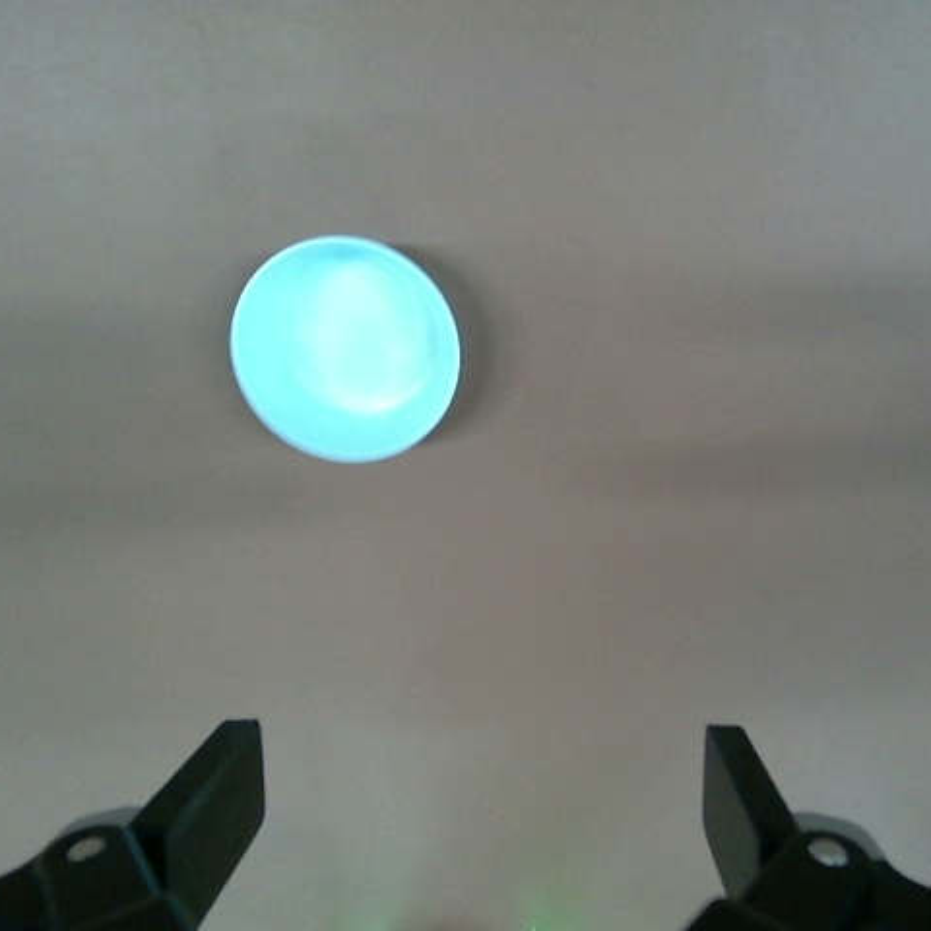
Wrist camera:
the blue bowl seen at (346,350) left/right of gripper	Left.
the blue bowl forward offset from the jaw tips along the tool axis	11.2 inches.
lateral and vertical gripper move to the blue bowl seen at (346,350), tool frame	3.9 inches to the left and 3.8 inches up.
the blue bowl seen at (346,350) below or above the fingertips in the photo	Above.
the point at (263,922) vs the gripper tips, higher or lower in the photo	Lower.
